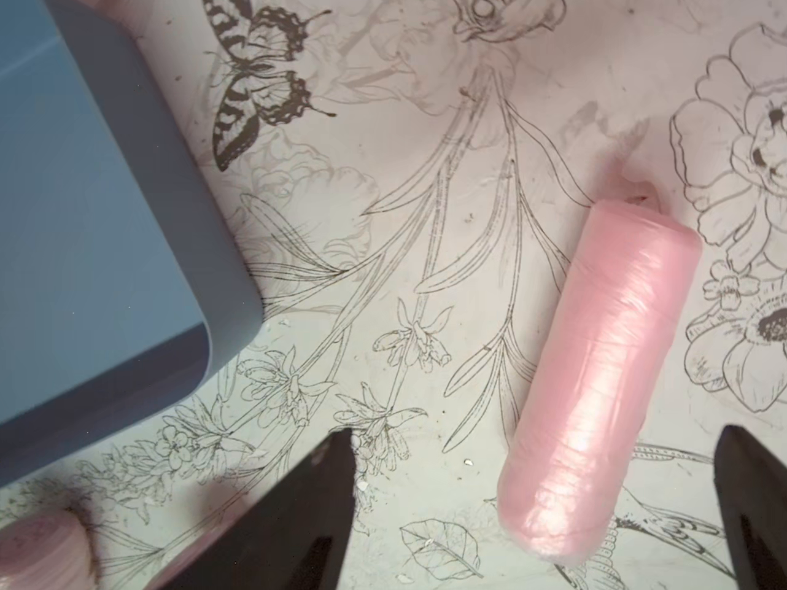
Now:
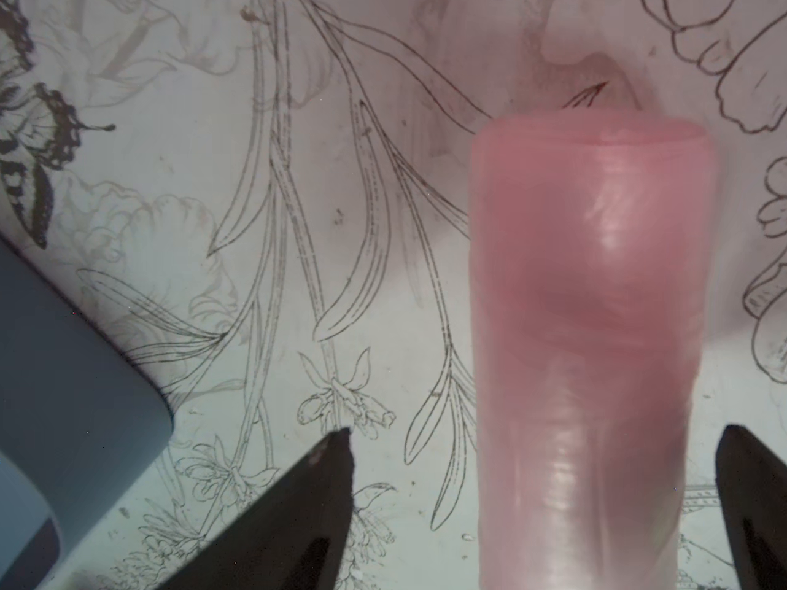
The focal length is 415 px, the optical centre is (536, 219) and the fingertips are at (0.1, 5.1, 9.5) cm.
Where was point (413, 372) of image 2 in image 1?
[477, 329]
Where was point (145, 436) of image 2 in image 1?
[230, 337]
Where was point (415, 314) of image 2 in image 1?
[495, 291]
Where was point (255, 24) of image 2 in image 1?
[465, 98]
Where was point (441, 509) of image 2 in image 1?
[456, 436]
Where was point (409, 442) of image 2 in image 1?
[453, 380]
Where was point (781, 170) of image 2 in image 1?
[718, 266]
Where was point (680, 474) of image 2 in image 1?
[638, 430]
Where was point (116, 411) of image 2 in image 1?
[221, 312]
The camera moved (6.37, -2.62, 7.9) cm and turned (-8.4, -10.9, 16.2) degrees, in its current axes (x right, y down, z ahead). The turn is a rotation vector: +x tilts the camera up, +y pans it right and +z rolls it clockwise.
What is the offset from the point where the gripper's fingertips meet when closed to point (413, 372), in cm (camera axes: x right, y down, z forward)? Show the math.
Same point in image 1: (477, 329)
Lens distortion: small
Without the rotation = (477, 329) rotated by (8.4, 10.9, -16.2) degrees = (580, 267)
Disparity in x = 580 - 413 = 167 px
Pixels from centre = 580 - 536 = 44 px
Depth = (focal length * move right - pixels from centre * move ahead) / disparity = (415 * 6.37 - 44 * 7.9) / 167 = (2643.55 - 347.6) / 167 = 2295.95 / 167 = 13.7 cm
Right of the camera ~ -4.1 cm
Down from the camera ~ 4.7 cm
From the fingertips = (right, down, depth) - fingertips = (-4.1, 4.7, 13.7) - (0.1, 5.1, 9.5) = (-4.2, -0.4, 4.2) cm
Between the fingers? no
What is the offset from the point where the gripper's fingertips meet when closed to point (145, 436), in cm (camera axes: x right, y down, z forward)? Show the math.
Same point in image 1: (230, 337)
Lens distortion: small
Without the rotation = (230, 337) rotated by (8.4, 10.9, -16.2) degrees = (376, 324)
Disparity in x = 376 - 145 = 231 px
Pixels from centre = 376 - 536 = -160 px
Depth = (focal length * move right - pixels from centre * move ahead) / disparity = (415 * 6.37 - (-160) * 7.9) / 231 = (2643.55 - (-1264)) / 231 = 3907.55 / 231 = 16.9 cm
Right of the camera ~ -16.0 cm
Down from the camera ~ 8.3 cm
From the fingertips = (right, down, depth) - fingertips = (-16.0, 8.3, 16.9) - (0.1, 5.1, 9.5) = (-16.1, 3.2, 7.4) cm
Between the fingers? no
